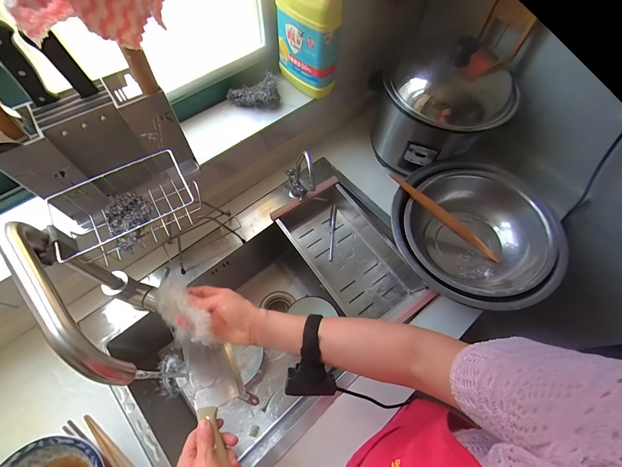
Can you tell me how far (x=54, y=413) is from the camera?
0.536m

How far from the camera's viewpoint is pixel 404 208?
65.4 cm

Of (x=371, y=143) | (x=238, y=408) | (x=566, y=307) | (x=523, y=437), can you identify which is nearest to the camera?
(x=523, y=437)

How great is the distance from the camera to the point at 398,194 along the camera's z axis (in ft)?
2.109

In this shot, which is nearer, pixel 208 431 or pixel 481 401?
pixel 481 401

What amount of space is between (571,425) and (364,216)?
579mm

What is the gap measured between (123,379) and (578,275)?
111.7 cm

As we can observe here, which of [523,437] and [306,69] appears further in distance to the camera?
[306,69]

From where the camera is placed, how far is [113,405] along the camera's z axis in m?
0.538

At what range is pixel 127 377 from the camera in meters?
0.304

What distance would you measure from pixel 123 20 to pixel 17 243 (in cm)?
24.7

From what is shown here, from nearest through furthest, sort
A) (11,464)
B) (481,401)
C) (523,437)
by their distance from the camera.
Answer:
(523,437), (481,401), (11,464)

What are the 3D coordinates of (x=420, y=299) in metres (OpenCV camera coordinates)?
(0.235, 0.141, 0.629)

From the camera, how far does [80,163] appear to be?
451mm

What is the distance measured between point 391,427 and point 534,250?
0.436m

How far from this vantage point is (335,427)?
54.1 cm

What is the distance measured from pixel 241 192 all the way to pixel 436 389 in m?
0.601

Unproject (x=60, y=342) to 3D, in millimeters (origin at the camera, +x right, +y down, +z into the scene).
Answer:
(-222, 96, 260)

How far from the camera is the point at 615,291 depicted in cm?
78.0

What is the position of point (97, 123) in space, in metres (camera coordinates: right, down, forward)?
(-0.308, -0.159, 0.425)

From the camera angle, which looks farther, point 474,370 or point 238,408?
point 238,408

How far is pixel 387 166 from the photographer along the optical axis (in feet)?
2.587

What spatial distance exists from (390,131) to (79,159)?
611 millimetres
